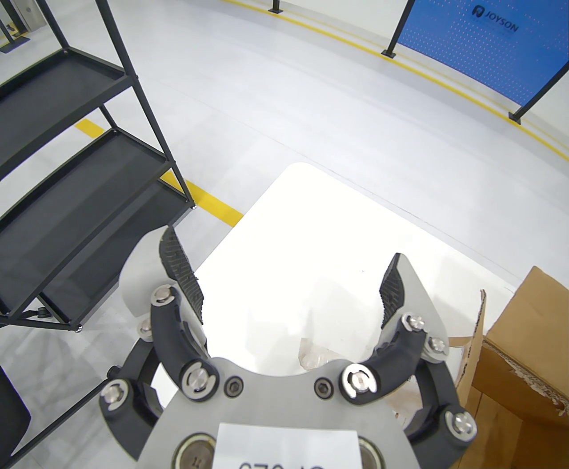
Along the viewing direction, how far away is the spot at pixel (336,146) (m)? roughly 1.444 m
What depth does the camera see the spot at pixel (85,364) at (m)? roughly 0.829 m
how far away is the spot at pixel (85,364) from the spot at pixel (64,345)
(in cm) roughly 13.5 cm
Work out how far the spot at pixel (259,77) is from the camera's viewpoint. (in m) roughly 1.683 m
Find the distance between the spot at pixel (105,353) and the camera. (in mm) roughly 855 mm
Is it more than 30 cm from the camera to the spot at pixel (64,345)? yes
